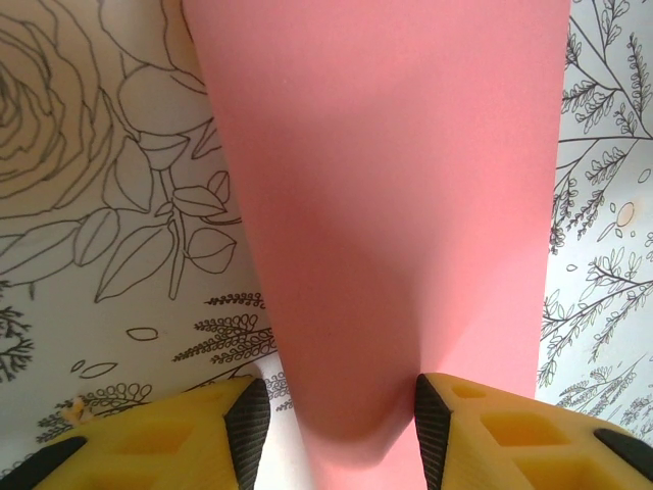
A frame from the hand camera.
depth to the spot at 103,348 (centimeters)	7.3
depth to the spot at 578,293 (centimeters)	14.0
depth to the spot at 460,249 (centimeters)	9.7
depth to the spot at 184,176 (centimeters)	7.0
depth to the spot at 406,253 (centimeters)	8.9
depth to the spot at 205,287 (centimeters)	7.8
